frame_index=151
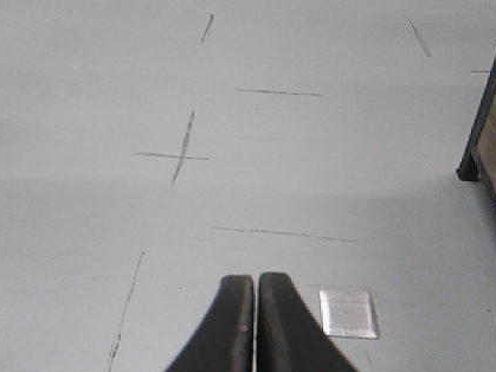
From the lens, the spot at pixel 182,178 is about 1.6m away.
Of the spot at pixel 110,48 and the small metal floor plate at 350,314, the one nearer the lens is the small metal floor plate at 350,314.
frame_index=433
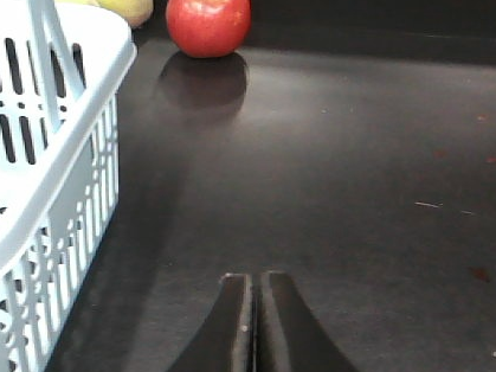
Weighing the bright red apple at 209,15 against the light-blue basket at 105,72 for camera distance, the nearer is the light-blue basket.
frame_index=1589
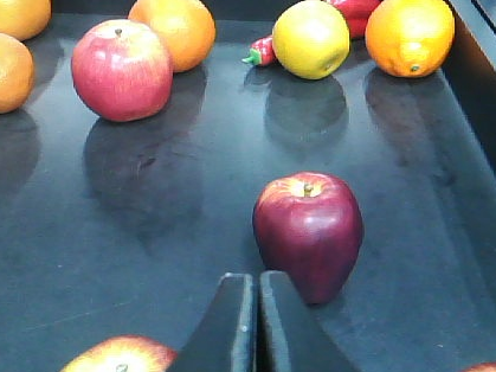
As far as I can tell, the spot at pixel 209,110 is 0.6m from the camera.
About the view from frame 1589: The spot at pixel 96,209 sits 0.5m from the camera.
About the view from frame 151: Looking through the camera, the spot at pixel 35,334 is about 1.2m away.
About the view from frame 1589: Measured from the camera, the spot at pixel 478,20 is 0.6m away.
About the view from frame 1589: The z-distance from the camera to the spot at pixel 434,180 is 0.5m.
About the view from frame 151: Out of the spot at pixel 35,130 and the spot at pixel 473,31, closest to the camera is the spot at pixel 35,130.
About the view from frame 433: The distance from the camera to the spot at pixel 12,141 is 0.5m.
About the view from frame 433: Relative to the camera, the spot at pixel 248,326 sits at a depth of 0.1m.
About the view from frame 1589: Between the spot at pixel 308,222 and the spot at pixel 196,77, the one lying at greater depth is the spot at pixel 196,77.
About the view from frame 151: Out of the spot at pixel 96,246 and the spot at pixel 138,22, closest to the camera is the spot at pixel 96,246.
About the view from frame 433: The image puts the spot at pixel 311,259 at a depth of 0.4m.
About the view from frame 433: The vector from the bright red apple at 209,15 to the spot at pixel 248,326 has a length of 0.6m.
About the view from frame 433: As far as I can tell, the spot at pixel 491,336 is 0.4m from the camera.
